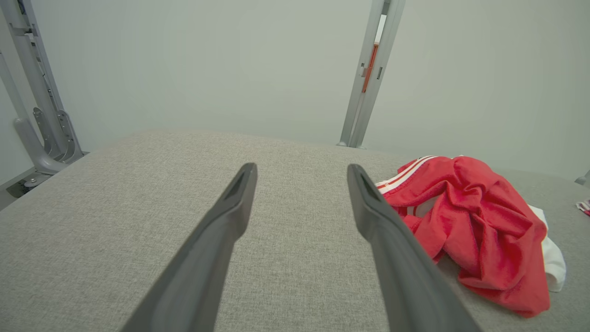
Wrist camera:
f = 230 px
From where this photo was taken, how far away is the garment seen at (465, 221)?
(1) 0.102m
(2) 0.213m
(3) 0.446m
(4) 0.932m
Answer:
2
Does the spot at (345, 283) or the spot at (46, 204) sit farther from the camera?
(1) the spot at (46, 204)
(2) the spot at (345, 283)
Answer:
1
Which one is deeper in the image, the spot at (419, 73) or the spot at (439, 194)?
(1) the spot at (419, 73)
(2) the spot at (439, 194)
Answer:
1
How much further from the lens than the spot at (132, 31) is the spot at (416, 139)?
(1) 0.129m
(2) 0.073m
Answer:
1
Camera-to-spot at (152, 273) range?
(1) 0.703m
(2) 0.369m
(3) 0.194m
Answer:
3
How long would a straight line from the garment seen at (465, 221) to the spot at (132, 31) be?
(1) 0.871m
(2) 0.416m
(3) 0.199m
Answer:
1
